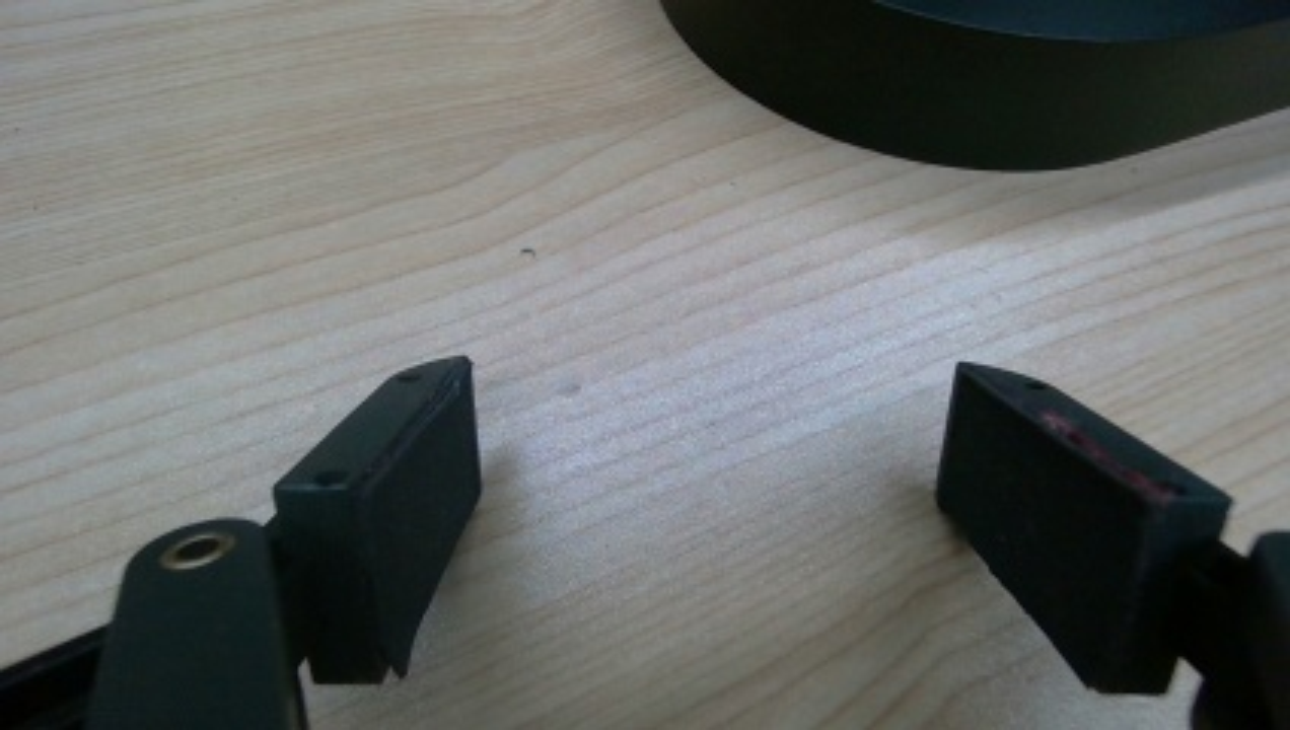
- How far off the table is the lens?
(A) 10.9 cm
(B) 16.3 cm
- (A)
